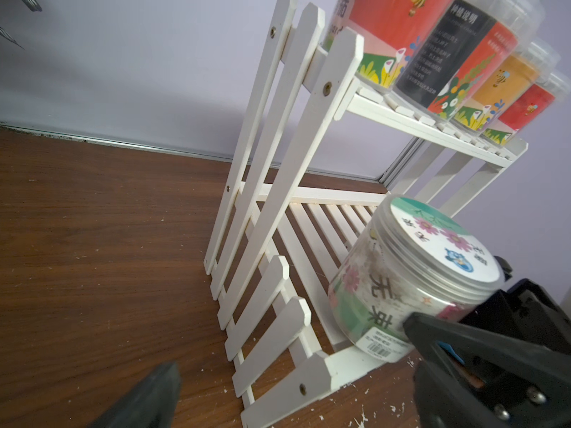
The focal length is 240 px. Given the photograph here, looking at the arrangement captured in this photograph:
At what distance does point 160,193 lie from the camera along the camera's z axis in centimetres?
40.1

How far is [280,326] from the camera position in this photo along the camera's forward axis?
172 mm

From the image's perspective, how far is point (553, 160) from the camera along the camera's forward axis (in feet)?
1.787

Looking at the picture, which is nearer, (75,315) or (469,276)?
(469,276)

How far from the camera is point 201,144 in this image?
568 millimetres

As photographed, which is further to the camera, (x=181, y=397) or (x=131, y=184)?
(x=131, y=184)

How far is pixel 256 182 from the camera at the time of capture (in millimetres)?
204

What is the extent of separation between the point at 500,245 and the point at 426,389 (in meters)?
0.729

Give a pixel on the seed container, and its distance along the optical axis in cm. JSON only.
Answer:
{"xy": [409, 282], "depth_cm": 13.8}

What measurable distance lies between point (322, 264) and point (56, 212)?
1.115 feet

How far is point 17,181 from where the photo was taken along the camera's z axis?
32.1 centimetres

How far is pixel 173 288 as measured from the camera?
0.302 meters

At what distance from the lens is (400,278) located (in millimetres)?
140

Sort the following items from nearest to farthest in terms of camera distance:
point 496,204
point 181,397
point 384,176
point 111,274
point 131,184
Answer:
point 181,397, point 111,274, point 131,184, point 496,204, point 384,176

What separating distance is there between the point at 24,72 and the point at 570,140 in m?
1.028

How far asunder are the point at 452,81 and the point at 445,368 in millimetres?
172

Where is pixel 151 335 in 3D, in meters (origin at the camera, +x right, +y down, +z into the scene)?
(-0.147, 0.125, 0.257)

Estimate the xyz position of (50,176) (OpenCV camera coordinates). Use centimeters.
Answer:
(-32.7, -4.8, 34.4)
